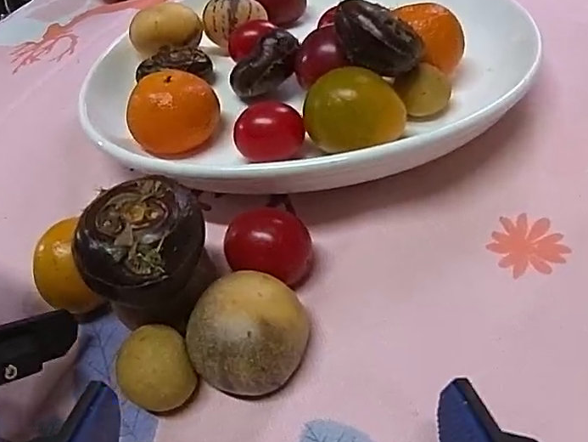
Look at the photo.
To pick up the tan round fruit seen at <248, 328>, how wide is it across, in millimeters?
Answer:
About 38 millimeters.
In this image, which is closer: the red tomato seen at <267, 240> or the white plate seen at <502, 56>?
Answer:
The red tomato.
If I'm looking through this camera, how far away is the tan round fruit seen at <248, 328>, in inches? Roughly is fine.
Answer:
About 6 inches.
